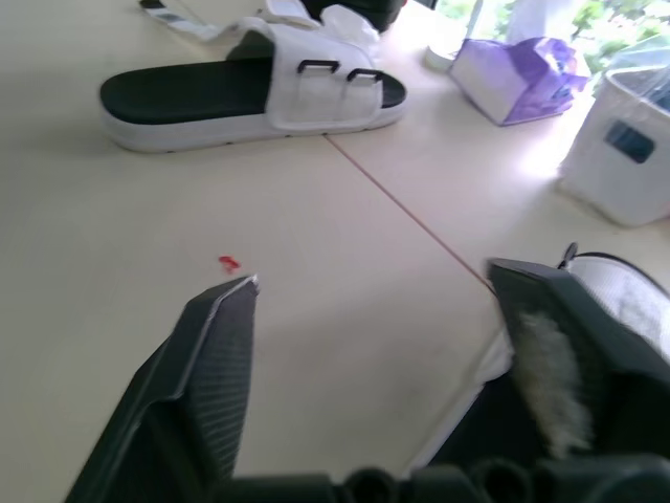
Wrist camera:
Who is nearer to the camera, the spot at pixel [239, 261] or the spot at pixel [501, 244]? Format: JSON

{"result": "spot at pixel [239, 261]"}

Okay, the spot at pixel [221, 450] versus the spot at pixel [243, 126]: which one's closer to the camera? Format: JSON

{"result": "spot at pixel [221, 450]"}

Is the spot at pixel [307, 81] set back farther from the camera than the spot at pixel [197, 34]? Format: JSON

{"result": false}

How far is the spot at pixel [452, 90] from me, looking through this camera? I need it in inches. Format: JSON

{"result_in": 17.2}

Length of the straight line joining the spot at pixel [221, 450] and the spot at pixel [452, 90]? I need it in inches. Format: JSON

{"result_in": 17.6}

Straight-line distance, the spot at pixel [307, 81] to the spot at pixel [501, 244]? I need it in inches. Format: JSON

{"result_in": 7.2}

